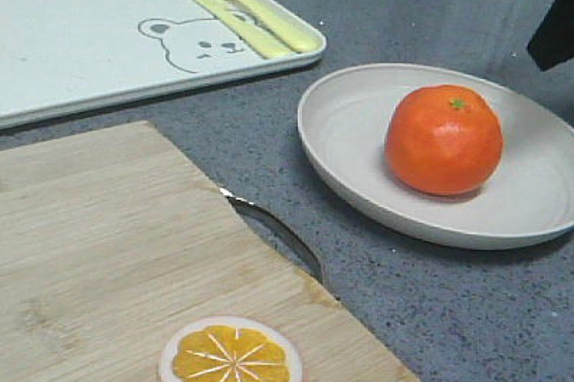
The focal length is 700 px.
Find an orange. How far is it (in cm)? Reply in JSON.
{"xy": [443, 141], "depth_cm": 41.3}
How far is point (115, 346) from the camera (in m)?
0.296
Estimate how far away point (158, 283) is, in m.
0.327
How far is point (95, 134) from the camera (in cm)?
40.5
